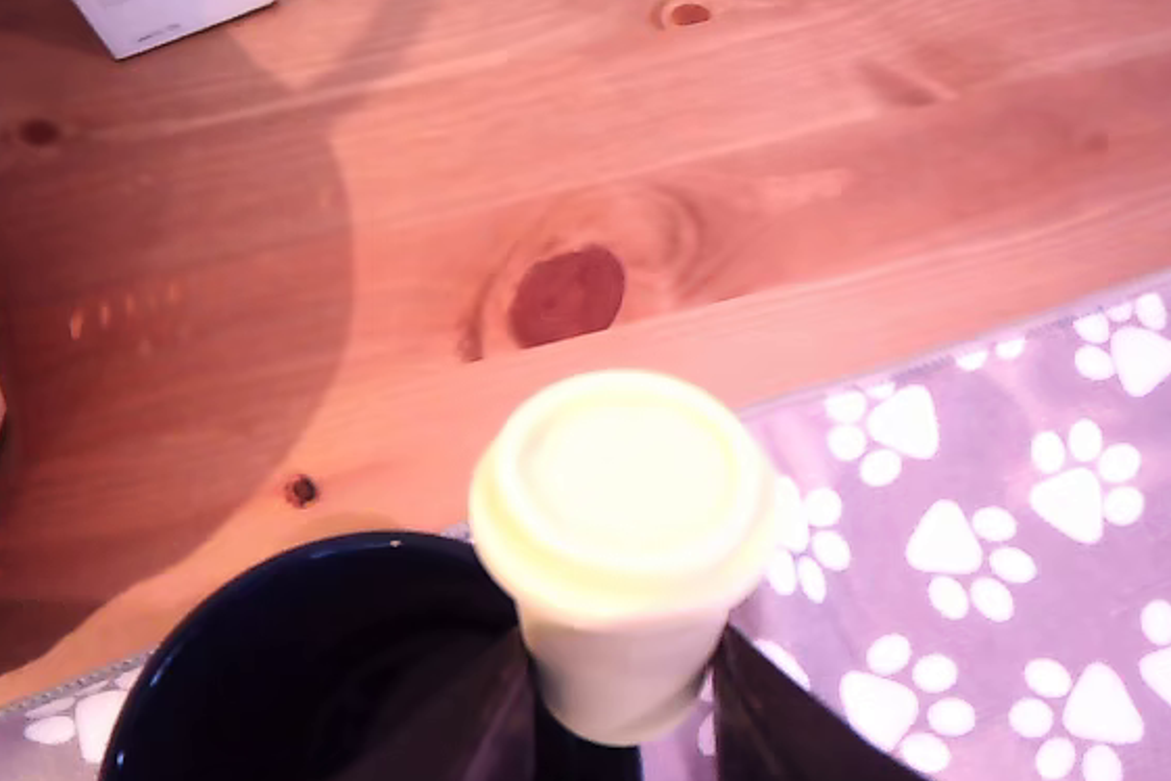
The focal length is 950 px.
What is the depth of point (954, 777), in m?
0.218
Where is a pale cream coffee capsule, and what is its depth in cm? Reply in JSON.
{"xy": [623, 512], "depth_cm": 9.5}
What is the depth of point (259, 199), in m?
0.261
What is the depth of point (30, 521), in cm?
23.7
